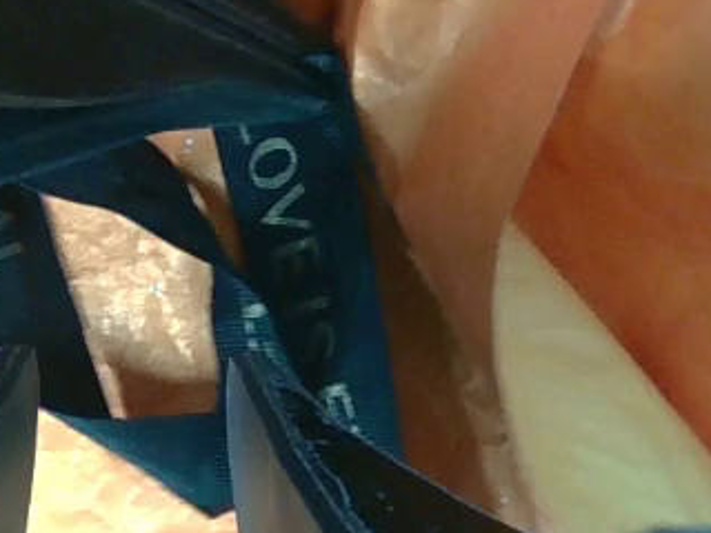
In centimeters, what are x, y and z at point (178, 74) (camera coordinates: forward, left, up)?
(12.1, 2.3, 2.5)

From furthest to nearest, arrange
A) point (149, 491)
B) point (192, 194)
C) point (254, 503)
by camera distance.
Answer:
point (149, 491)
point (192, 194)
point (254, 503)

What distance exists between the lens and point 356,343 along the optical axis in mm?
160

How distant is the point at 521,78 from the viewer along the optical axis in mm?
136

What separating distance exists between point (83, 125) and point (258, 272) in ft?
0.15

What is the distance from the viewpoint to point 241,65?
0.440ft

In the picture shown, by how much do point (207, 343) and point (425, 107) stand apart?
0.191ft

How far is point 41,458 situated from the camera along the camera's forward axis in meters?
0.20

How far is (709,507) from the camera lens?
0.463 ft

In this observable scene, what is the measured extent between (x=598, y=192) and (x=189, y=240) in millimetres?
64

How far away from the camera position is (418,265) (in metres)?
0.15

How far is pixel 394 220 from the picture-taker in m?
0.15

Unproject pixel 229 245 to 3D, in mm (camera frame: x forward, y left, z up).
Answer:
(165, 22, 4)

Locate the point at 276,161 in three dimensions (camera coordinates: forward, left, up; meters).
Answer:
(0.160, 0.013, 0.017)

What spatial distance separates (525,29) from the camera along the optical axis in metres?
0.14

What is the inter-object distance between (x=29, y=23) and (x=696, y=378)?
10.5 cm

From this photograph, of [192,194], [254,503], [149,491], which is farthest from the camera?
[149,491]

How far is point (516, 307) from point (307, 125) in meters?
0.04

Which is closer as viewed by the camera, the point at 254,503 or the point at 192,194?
the point at 254,503

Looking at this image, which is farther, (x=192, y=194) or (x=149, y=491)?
(x=149, y=491)

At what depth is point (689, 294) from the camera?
5.82 inches
